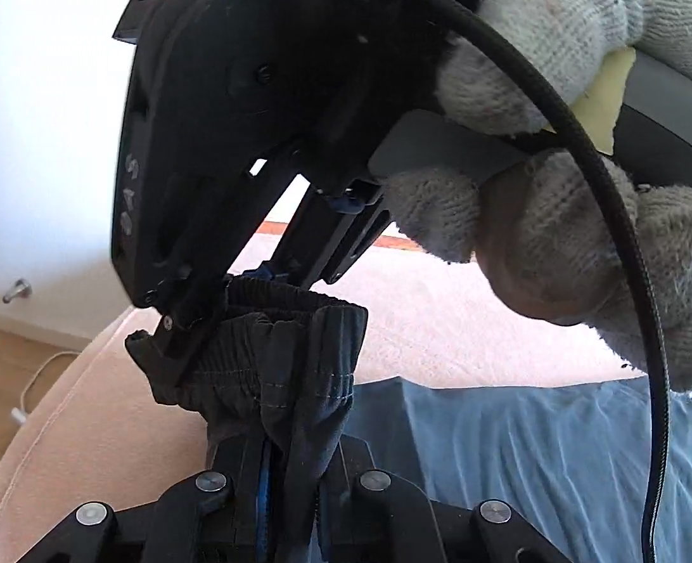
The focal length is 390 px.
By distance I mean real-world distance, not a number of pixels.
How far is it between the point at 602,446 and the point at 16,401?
82.8 cm

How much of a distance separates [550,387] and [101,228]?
688 millimetres

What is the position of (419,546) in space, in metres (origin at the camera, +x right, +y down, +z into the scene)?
(0.014, 0.044, 0.053)

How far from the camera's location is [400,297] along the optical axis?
1.282ft

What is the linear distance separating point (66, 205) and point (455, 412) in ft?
2.28

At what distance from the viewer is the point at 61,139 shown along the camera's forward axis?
20.30 inches

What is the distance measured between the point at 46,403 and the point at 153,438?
0.08 meters

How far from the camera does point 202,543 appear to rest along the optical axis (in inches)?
2.15

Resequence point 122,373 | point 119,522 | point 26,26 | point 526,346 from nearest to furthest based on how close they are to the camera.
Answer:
point 119,522, point 122,373, point 526,346, point 26,26

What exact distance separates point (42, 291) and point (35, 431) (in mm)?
659

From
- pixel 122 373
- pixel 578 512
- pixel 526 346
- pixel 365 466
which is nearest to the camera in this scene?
pixel 365 466

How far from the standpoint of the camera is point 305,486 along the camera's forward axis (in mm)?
81

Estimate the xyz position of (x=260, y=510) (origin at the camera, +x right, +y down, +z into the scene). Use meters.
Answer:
(-0.016, 0.045, 0.066)

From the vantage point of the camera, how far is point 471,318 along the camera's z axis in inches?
14.81

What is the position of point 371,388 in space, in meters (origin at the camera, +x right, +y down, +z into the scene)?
(0.016, 0.065, 0.229)

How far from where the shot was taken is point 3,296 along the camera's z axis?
568mm

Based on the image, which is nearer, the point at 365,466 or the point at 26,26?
the point at 365,466

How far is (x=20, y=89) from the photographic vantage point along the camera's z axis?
0.47m

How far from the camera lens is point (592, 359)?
342mm

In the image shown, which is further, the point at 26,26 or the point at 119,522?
the point at 26,26

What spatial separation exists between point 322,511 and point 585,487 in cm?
20.0

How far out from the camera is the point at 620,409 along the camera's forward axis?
0.25 m

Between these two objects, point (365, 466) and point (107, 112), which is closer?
point (365, 466)
